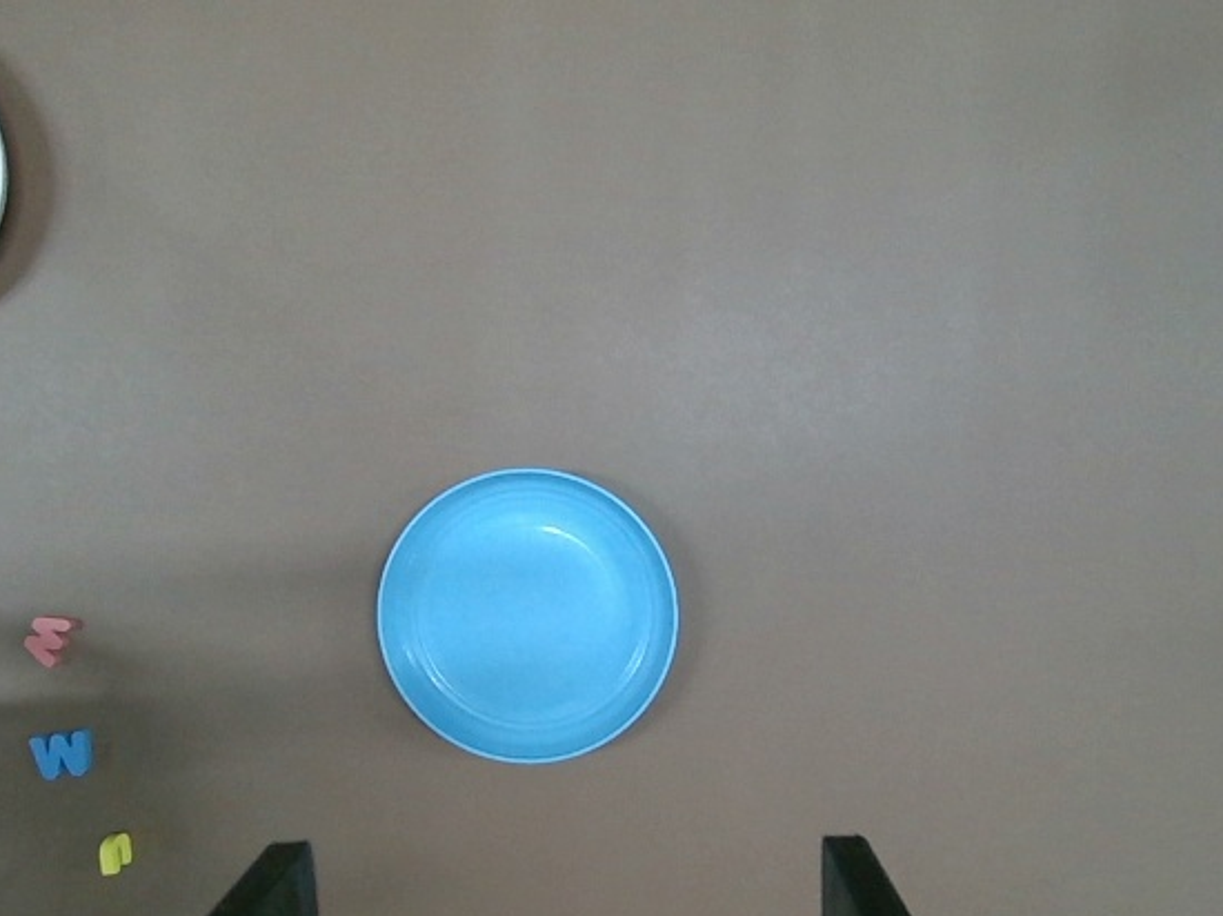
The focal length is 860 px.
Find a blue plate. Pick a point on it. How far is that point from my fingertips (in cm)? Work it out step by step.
Where the fingertips would meet: pixel (570, 850), depth ≈ 16.4 cm
Blue plate: pixel (525, 612), depth ≈ 58.5 cm
Forward = object depth − fingertip depth = 58.5 − 16.4 = 42.1 cm
Right of the fingertips ≈ -5.8 cm
Down from the fingertips ≈ -0.9 cm
Total distance = √(forward² + right² + down²) = √(42.1² + (-5.8)² + (-0.9)²) = 42.5 cm
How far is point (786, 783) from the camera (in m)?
0.606
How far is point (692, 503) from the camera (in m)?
0.587
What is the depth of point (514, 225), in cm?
56.8
